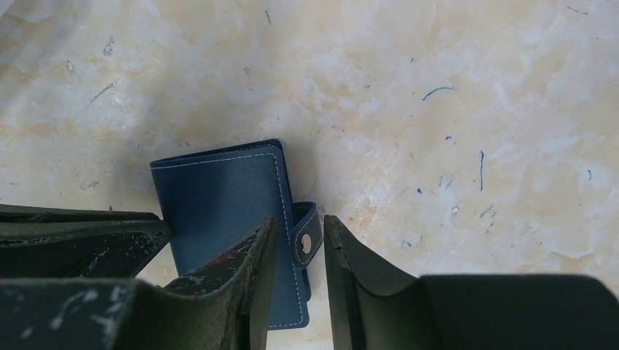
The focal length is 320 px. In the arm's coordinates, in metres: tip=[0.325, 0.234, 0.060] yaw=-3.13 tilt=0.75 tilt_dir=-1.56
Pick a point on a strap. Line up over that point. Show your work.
Strap: at (306, 230)
Where the gripper would land: (302, 206)
Offset right in the picture: about 0.002 m
Offset up in the picture: about -0.010 m
Picture right, in the arm's axes = (cos(yaw), sin(yaw)) = (cos(-3.13), sin(-3.13)) = (-1.000, -0.012)
Picture up, in the arm's axes = (-sin(yaw), cos(yaw)) = (0.012, -1.000)
Move = offset right * picture right + offset up * picture up = 0.002 * (-1.000, -0.012) + (-0.010) * (0.012, -1.000) = (-0.002, 0.010) m
New position = tip + move = (0.325, 0.234) + (-0.002, 0.010) = (0.323, 0.244) m
Length of the move = sqrt((-0.002)^2 + 0.010^2) = 0.010 m
Lined up before moving (within 0.02 m)? 0.010 < 0.02, so yes
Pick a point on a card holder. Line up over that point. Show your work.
Card holder: at (222, 187)
Where the gripper would land: (302, 206)
Offset right in the picture: about -0.042 m
Offset up in the picture: about 0.013 m
Picture right, in the arm's axes = (cos(yaw), sin(yaw)) = (cos(-3.13), sin(-3.13)) = (-1.000, -0.012)
Picture up, in the arm's axes = (-sin(yaw), cos(yaw)) = (0.012, -1.000)
Move = offset right * picture right + offset up * picture up = -0.042 * (-1.000, -0.012) + 0.013 * (0.012, -1.000) = (0.042, -0.012) m
New position = tip + move = (0.325, 0.234) + (0.042, -0.012) = (0.367, 0.222) m
Length of the move = sqrt(0.042^2 + (-0.012)^2) = 0.044 m
Lined up before moving (within 0.02 m)? 0.044 >= 0.02, so no
